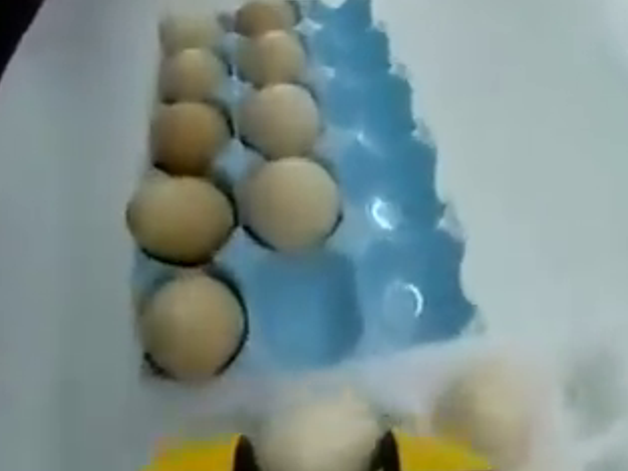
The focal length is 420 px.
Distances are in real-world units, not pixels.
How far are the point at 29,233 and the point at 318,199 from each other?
0.191 metres

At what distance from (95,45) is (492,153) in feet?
1.086

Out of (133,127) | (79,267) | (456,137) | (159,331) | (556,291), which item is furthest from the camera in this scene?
(133,127)

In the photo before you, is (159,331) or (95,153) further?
(95,153)

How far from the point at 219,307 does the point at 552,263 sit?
166 millimetres

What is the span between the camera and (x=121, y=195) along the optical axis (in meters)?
0.231

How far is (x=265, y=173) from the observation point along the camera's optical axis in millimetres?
173

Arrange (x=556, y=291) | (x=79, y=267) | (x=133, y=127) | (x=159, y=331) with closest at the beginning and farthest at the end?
(x=159, y=331) → (x=556, y=291) → (x=79, y=267) → (x=133, y=127)

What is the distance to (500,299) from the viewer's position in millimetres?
166

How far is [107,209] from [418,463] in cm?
21.5

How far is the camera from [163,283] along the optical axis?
164mm

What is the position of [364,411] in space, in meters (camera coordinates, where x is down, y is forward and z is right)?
(0.052, 0.116, 0.015)

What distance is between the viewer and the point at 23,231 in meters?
0.226

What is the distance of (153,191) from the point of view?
0.562ft

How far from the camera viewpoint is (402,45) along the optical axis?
27.4 centimetres

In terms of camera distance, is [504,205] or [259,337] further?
[504,205]

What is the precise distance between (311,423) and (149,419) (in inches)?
3.32

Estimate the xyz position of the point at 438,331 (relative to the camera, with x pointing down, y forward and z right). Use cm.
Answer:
(3.9, 16.1, 5.0)

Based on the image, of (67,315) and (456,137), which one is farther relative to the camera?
(456,137)

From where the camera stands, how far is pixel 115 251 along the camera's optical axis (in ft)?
0.704

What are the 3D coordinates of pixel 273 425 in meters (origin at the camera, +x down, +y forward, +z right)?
(0.053, 0.108, -0.011)

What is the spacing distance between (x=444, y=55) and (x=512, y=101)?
5.9 cm

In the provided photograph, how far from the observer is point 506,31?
0.283m
